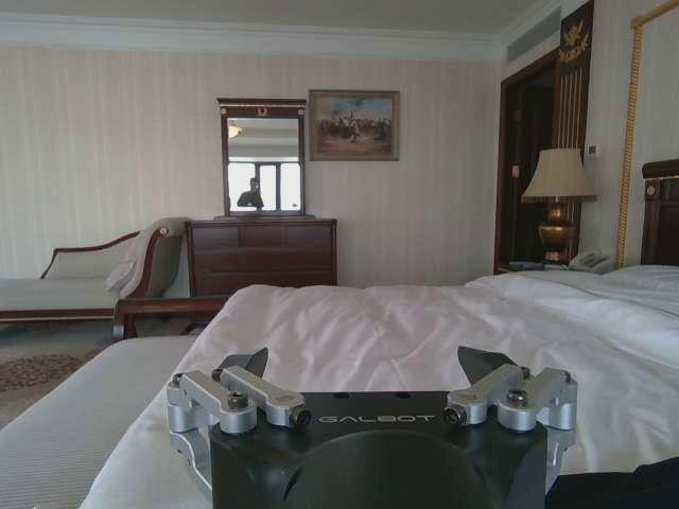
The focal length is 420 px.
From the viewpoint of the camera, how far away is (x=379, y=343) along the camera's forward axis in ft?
3.464

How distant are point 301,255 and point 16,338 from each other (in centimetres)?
216.4

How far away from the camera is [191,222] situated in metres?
3.182

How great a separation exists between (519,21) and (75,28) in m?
3.579

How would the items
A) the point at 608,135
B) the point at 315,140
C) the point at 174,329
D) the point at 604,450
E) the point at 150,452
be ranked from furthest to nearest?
1. the point at 315,140
2. the point at 174,329
3. the point at 608,135
4. the point at 604,450
5. the point at 150,452

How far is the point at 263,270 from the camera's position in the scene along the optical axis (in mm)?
3286

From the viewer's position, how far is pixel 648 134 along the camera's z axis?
87.96 inches

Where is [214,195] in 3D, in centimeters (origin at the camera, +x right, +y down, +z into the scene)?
(-110.4, -56.2, 365.1)

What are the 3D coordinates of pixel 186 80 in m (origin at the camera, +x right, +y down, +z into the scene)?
(-1.305, -1.515, 3.501)

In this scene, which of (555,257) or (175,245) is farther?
(175,245)

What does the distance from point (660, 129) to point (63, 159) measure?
4.195 metres

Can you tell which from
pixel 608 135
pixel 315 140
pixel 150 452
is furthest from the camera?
pixel 315 140

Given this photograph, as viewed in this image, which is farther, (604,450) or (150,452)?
(604,450)

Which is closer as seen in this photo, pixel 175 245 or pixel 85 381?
pixel 85 381

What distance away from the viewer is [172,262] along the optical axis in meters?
3.321

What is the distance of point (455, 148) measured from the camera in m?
3.853

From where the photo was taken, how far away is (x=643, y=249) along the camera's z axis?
2.211 metres

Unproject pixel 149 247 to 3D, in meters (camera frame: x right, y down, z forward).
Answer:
(-1.342, -0.086, 2.912)

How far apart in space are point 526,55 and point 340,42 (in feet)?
5.096

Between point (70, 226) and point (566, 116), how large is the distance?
13.056ft

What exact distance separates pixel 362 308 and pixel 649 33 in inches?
88.42

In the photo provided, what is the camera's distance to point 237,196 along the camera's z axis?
363.7 cm

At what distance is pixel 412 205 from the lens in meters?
3.873
